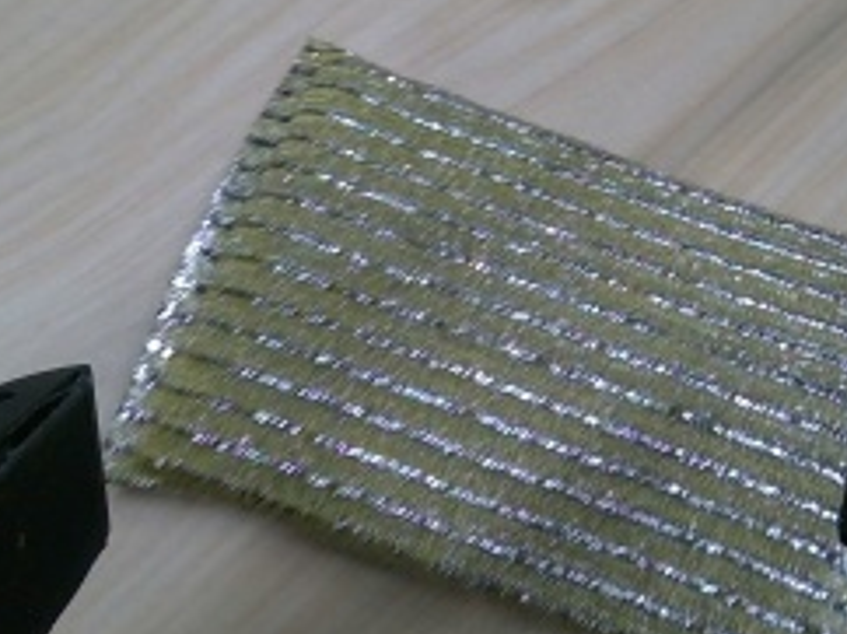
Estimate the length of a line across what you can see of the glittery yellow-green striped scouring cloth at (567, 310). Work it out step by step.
Real size ≈ 9.1 cm
Edge pixels: (462, 582), (626, 161)
Apparent size = √((626 - 462)² + (582 - 161)²) = 452 px
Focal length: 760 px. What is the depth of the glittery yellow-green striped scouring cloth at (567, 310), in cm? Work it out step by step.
Distance from the camera = focal length × real size / apparent size = 760 × 9.1 / 452 = 15.3 cm
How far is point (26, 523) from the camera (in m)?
0.07
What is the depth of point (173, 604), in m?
0.13
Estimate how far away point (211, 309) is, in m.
0.14
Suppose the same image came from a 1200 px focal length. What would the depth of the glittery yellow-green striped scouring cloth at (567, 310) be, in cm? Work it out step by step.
Distance from the camera = focal length × real size / apparent size = 1200 × 9.1 / 452 = 24.2 cm
